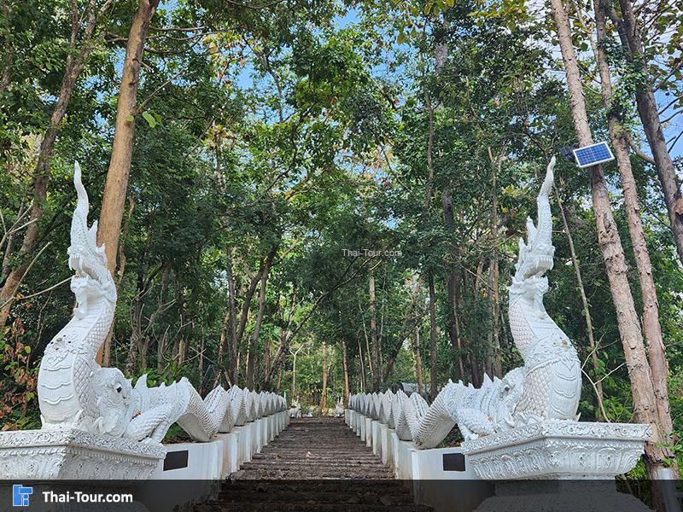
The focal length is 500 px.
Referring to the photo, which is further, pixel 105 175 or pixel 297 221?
pixel 297 221

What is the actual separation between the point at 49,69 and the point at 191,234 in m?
3.97

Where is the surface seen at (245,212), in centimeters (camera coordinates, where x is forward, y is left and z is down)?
(1100, 210, -94)

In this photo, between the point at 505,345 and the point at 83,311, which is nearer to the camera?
the point at 83,311

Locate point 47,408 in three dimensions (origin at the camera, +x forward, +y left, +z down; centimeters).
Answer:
(286, 167, 87)

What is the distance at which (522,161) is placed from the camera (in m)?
10.2

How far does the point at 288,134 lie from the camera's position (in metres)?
12.3

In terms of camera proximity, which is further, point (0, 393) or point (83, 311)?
point (0, 393)

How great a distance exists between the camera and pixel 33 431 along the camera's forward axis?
8.52 feet

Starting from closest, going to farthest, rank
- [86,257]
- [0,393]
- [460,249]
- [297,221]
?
[86,257], [0,393], [460,249], [297,221]

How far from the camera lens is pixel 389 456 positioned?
7066 millimetres

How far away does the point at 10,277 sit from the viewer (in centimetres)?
654

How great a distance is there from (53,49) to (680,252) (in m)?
8.78

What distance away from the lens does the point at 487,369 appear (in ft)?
36.2

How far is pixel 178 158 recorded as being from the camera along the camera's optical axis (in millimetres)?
9383

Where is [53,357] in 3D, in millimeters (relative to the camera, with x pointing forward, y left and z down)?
(2980, 1704, 598)

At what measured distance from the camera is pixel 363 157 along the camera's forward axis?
13656 millimetres

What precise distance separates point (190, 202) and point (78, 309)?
24.5 feet

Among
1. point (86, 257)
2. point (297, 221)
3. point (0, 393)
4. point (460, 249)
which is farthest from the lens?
point (297, 221)

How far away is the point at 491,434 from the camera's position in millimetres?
3295

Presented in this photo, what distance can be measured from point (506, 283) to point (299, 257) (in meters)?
6.09

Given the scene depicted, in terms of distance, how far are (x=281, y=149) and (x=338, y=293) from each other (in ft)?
19.2

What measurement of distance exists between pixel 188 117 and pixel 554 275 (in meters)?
8.60
